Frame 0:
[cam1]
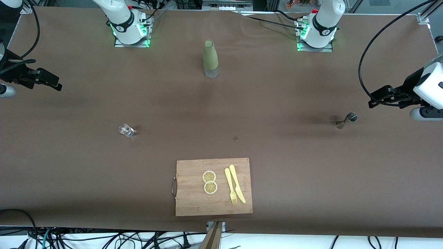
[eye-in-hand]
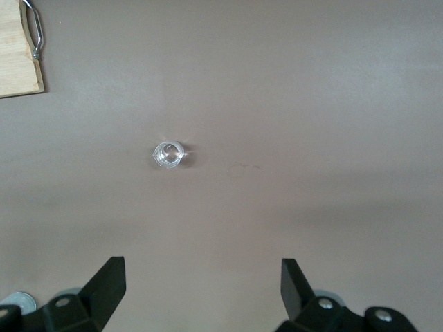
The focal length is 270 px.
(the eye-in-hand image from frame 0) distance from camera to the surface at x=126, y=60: 52.3cm
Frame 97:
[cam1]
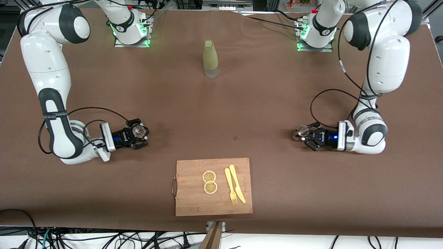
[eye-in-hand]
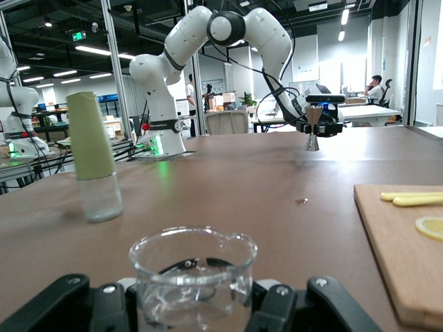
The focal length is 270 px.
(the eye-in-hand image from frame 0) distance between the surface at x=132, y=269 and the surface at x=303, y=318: 58.2cm
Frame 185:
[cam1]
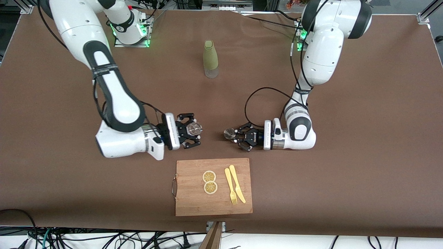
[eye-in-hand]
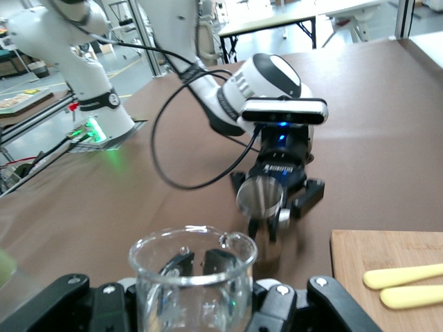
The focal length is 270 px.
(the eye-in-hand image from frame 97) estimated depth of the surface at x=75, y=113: 46.4cm
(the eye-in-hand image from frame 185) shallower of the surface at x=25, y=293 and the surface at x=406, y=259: the surface at x=406, y=259
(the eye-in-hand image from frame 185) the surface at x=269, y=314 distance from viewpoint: 9.9cm
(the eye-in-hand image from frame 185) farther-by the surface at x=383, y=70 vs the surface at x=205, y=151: 17.3cm
